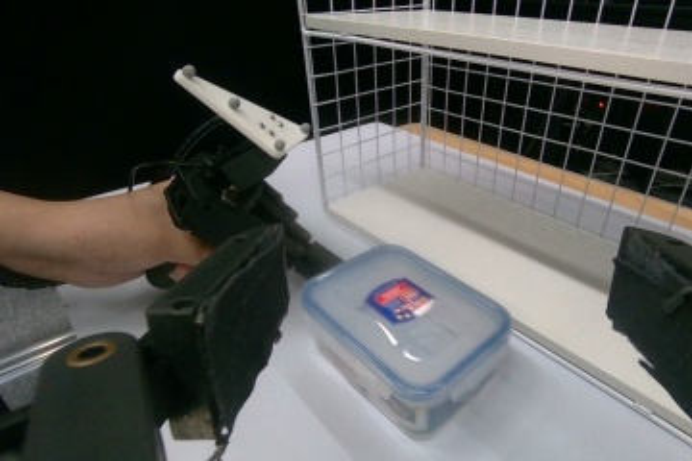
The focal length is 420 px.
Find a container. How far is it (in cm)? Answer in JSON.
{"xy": [412, 331], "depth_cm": 24.6}
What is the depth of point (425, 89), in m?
0.512
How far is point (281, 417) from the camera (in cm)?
25.3
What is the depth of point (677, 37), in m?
0.279
